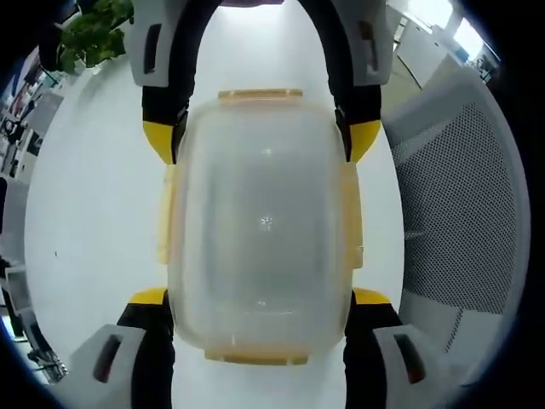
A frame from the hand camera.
Does the surface at (399, 114) lie farther from the camera than the surface at (167, 129)? (yes/no) -> Yes.
For this image, determine the depth of the surface at (148, 273). Answer in a sentence. -> The surface at (148, 273) sits about 15.7 centimeters away.
What distance is the surface at (363, 201) from the camera at? Answer in a sentence. -> The depth is 16.8 centimeters.
